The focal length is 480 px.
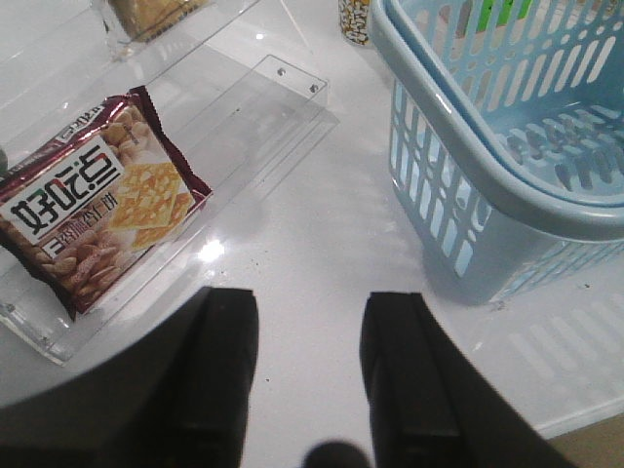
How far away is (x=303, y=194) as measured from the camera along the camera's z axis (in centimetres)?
45.8

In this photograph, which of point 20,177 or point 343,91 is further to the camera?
point 343,91

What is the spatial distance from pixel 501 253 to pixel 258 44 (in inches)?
15.95

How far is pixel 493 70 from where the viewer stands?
0.432m

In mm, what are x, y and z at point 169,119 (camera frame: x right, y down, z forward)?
(-154, -100, 515)

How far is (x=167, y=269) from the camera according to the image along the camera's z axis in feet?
1.354

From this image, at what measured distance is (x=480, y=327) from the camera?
38.2 centimetres

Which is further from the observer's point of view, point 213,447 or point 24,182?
point 24,182

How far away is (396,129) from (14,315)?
0.344 meters

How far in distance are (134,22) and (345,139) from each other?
0.727 feet

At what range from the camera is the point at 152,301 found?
0.397 meters

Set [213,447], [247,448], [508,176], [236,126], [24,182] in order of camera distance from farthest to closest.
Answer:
[236,126] > [247,448] > [24,182] > [508,176] > [213,447]

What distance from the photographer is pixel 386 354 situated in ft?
0.295

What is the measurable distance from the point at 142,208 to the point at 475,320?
0.915 feet

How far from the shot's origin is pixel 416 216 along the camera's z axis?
41.6 cm

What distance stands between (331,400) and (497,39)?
321 mm

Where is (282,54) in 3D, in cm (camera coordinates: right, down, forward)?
(-3.6, -18.9, 57.3)

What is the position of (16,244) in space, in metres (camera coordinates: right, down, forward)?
(-0.195, 0.021, 0.317)

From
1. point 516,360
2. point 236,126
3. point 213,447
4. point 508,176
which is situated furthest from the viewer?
point 236,126

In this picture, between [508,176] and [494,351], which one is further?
[494,351]

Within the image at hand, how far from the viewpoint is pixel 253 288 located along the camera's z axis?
15.86 inches

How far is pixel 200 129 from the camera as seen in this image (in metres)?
0.507

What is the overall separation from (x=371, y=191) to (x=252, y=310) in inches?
14.20
